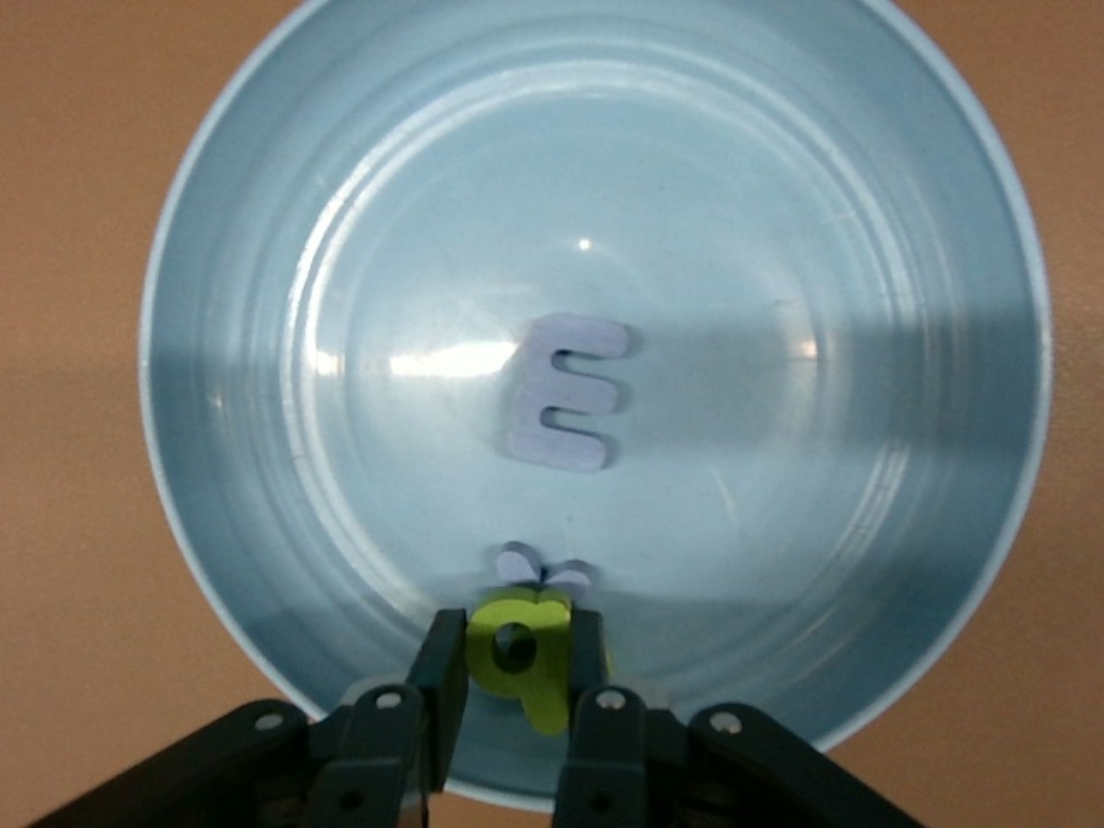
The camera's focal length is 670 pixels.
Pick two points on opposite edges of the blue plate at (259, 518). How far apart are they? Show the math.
Physical span ≈ 19.7 cm
Edge pixels: (140, 375), (1049, 375)
Span in the image = 1049 - 140 = 909 px
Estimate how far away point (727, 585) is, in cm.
16.5
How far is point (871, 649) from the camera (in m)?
0.15
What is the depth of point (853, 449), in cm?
15.9
